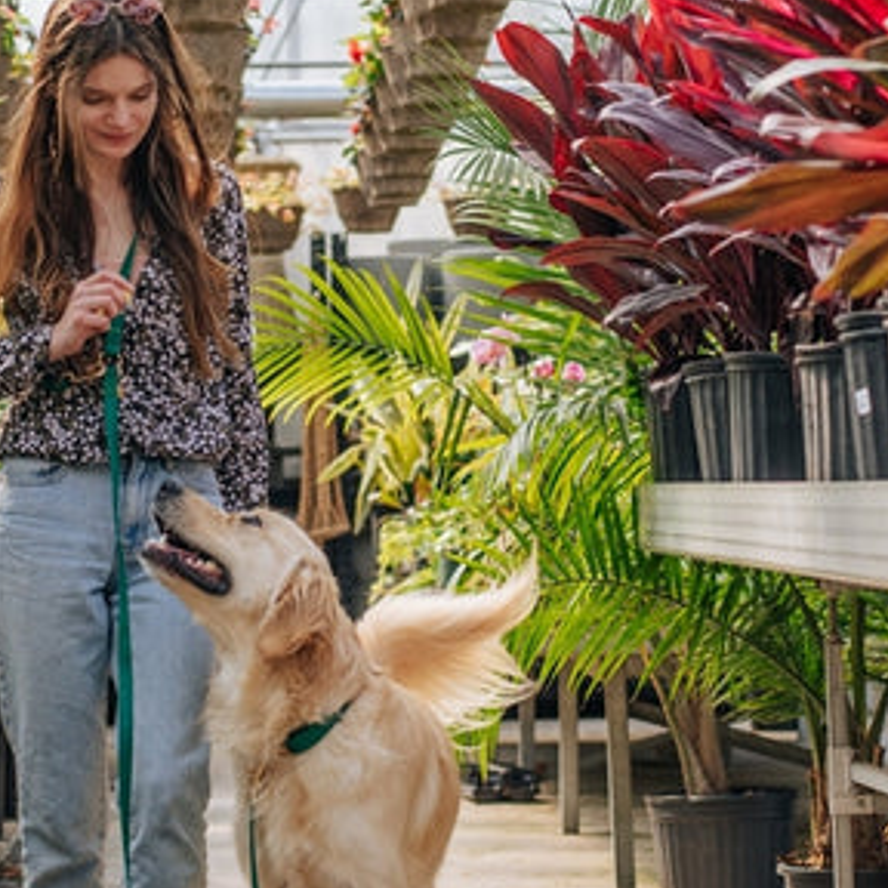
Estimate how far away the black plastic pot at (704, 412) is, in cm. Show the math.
Endpoints: (702, 359), (722, 482)
Real size ≈ 18.1 cm
Size in pixels = sqrt((722 - 702)^2 + (482 - 359)^2) = 125 px
Focal length ≈ 2560 px
Distance from the camera = focal length * real size / size in pixels = 2560 * 18.1 / 125 = 370.7 cm
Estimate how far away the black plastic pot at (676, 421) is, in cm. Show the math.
Endpoints: (668, 373), (676, 483)
Real size ≈ 17.3 cm
Size in pixels = sqrt((676 - 668)^2 + (483 - 373)^2) = 110 px
Distance from the camera = focal length * real size / size in pixels = 2560 * 17.3 / 110 = 402.6 cm
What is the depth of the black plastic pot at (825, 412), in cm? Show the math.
Endpoints: (819, 342), (833, 482)
Real size ≈ 15.9 cm
Size in pixels = sqrt((833 - 819)^2 + (482 - 342)^2) = 141 px
Distance from the camera = focal length * real size / size in pixels = 2560 * 15.9 / 141 = 288.7 cm
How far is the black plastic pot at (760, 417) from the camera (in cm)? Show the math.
Endpoints: (761, 352), (769, 482)
Real size ≈ 17.4 cm
Size in pixels = sqrt((769 - 761)^2 + (482 - 352)^2) = 130 px
Distance from the camera = focal length * real size / size in pixels = 2560 * 17.4 / 130 = 342.6 cm
